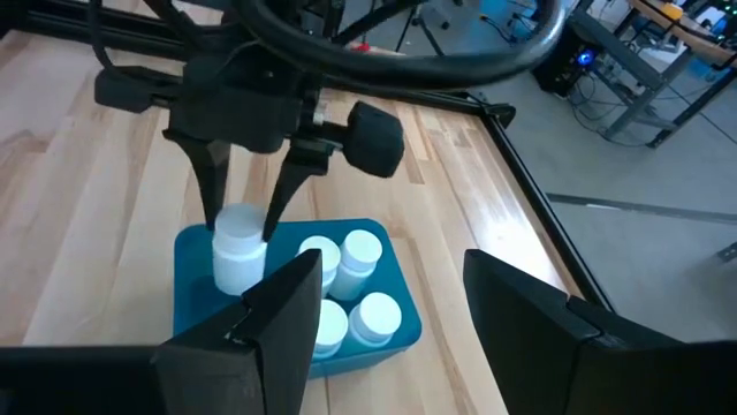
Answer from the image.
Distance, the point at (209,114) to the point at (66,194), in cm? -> 26.7
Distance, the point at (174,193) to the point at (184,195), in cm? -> 1.0
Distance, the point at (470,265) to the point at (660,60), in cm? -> 390.0
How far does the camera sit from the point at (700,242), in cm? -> 248.4
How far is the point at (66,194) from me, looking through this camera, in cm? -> 35.2
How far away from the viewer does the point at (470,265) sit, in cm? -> 10.3
